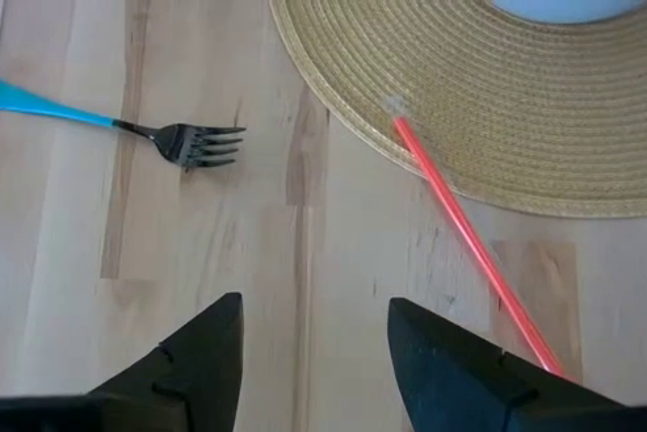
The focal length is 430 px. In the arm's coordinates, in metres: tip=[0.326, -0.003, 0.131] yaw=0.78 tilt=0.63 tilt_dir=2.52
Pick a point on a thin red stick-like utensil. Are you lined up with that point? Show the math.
Thin red stick-like utensil: at (469, 237)
Where the gripper would land, going straight down: (330, 336)
Gap right in the picture ~ 0.074 m
Gap up in the picture ~ 0.049 m
Picture right, in the arm's axes = (cos(yaw), sin(yaw)) = (cos(0.78), sin(0.78)) = (0.711, 0.703)
Picture up, in the arm's axes = (-sin(yaw), cos(yaw)) = (-0.703, 0.711)
Move = gap right * picture right + gap up * picture up = 0.074 * (0.711, 0.703) + 0.049 * (-0.703, 0.711) = (0.018, 0.087) m
New position = tip + move = (0.326, -0.003) + (0.018, 0.087) = (0.344, 0.084) m
Length of the move = sqrt(0.018**2 + 0.087**2) = 0.089 m
Lined up (within 0.02 m)? 0.089 >= 0.02, so no
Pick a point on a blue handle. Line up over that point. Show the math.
Blue handle: at (109, 121)
Where the gripper would land, going straight down: (330, 336)
Gap right in the picture ~ -0.132 m
Gap up in the picture ~ 0.130 m
Picture right, in the arm's axes = (cos(yaw), sin(yaw)) = (cos(0.78), sin(0.78)) = (0.711, 0.703)
Picture up, in the arm's axes = (-sin(yaw), cos(yaw)) = (-0.703, 0.711)
Move = gap right * picture right + gap up * picture up = -0.132 * (0.711, 0.703) + 0.130 * (-0.703, 0.711) = (-0.185, 0.000) m
New position = tip + move = (0.326, -0.003) + (-0.185, 0.000) = (0.141, -0.003) m
Length of the move = sqrt((-0.185)**2 + 0.000**2) = 0.185 m
Already lined up (within 0.02 m)? 0.185 >= 0.02, so no
